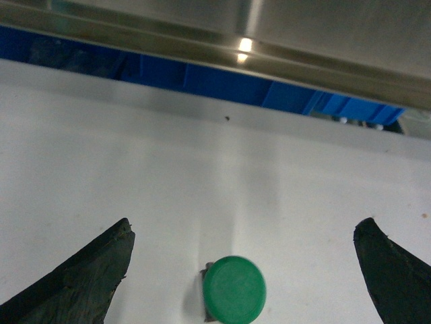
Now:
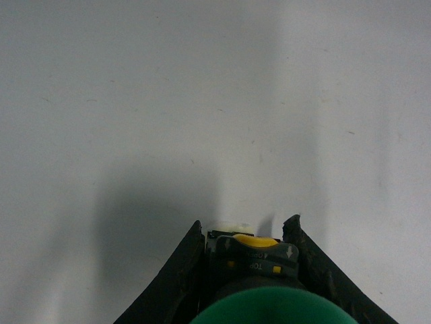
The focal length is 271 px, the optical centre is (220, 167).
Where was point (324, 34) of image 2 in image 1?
[270, 175]
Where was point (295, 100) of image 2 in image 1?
[257, 208]
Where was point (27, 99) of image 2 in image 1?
[130, 211]
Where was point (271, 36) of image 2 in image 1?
[243, 178]
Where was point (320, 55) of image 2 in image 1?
[268, 186]
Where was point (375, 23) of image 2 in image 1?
[295, 169]
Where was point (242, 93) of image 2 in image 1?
[231, 206]
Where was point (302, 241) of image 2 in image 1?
on the gripper
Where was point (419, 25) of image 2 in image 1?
[317, 170]
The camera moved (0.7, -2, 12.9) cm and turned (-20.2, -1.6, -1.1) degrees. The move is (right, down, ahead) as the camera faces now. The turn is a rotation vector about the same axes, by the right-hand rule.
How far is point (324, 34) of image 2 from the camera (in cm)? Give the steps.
Match in image 1: (270, 175)
Lens distortion: small
Without the rotation = (270, 175) rotated by (20.2, 1.6, 1.1) degrees = (282, 77)
Disparity in y = 77 − 34 = 43 px
Pixels from centre = 77 − 167 = -90 px
Depth = (focal length × move down − pixels from centre × move ahead) / disparity = (271 × (-2) − (-90) × 12.9) / 43 = (-542 − (-1161)) / 43 = 619 / 43 = 14.4 cm
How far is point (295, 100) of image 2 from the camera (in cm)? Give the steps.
Match in image 1: (257, 208)
Lens distortion: small
Without the rotation = (257, 208) rotated by (20.2, 1.6, 1.1) degrees = (265, 112)
Disparity in x = 265 − 295 = -30 px
Pixels from centre = 265 − 220 = 45 px
Depth = (focal length × move right − pixels from centre × move ahead) / disparity = (271 × 0.7 − 45 × 12.9) / (-30) = (189.7 − 580.5) / (-30) = -390.8 / (-30) = 13.0 cm
